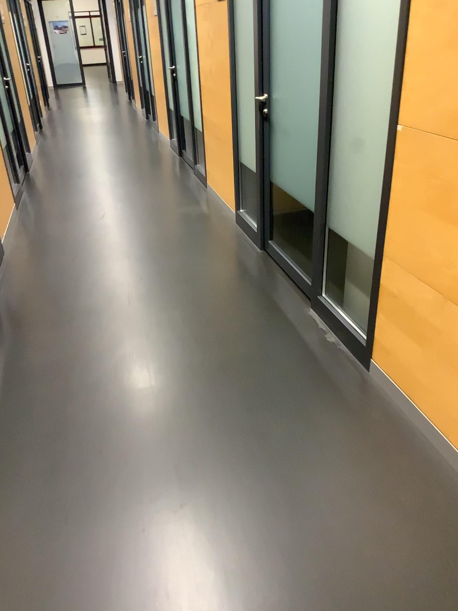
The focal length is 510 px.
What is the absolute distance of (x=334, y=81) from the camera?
7.35 feet

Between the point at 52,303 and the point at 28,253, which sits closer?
the point at 52,303

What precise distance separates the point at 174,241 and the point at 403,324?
2210mm

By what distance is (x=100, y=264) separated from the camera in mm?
3482

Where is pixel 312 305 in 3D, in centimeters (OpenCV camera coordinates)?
(47, 4, 284)

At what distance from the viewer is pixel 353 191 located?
7.25ft

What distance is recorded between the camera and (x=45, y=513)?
1693 millimetres

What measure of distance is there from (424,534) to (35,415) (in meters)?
1.55

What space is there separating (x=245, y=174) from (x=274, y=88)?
2.41ft

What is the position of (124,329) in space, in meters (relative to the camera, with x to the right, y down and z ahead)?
(-0.56, 0.16, 2.72)

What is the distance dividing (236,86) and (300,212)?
102 centimetres

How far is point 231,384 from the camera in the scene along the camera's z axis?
2.27m

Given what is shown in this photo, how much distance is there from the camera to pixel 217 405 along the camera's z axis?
2.15m

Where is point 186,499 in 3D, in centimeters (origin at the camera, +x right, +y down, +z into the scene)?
(-14, 68, 172)

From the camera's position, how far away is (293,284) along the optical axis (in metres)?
3.08

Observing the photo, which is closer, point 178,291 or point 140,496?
point 140,496

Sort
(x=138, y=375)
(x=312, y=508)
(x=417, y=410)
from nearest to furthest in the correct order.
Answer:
(x=312, y=508)
(x=417, y=410)
(x=138, y=375)

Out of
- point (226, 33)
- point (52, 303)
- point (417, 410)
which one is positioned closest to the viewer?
point (417, 410)

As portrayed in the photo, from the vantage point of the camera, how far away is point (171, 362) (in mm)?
2432

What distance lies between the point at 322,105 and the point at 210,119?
2238 millimetres

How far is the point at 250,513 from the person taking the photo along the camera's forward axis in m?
1.66

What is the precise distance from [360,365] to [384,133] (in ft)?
3.37

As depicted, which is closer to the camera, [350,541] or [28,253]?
[350,541]
